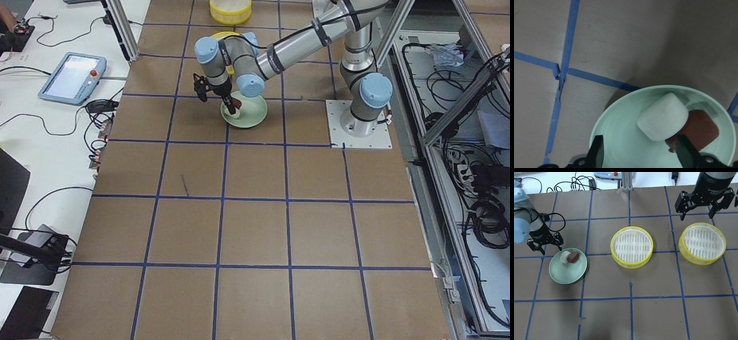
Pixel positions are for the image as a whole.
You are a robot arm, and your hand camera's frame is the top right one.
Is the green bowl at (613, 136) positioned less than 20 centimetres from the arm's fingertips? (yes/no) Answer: Yes.
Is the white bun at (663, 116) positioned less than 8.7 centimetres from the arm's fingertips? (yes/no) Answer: Yes.
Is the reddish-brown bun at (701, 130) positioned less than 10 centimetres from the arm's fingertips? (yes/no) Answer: Yes.
